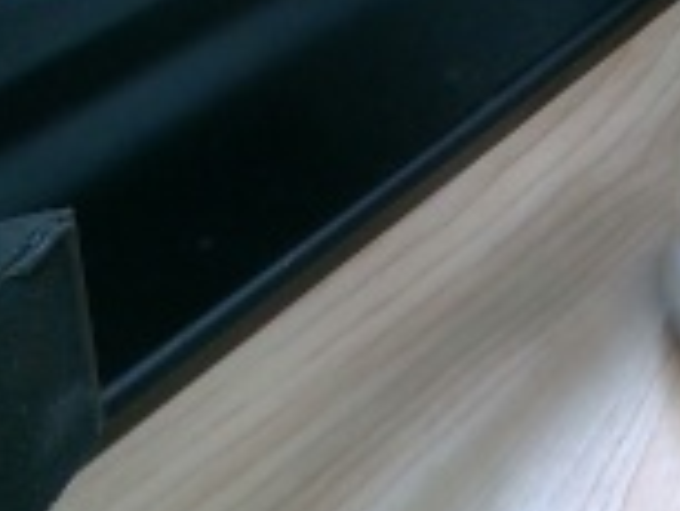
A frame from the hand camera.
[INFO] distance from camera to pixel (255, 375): 20.2 centimetres
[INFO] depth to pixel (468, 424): 18.6 centimetres
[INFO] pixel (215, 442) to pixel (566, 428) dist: 6.7 centimetres
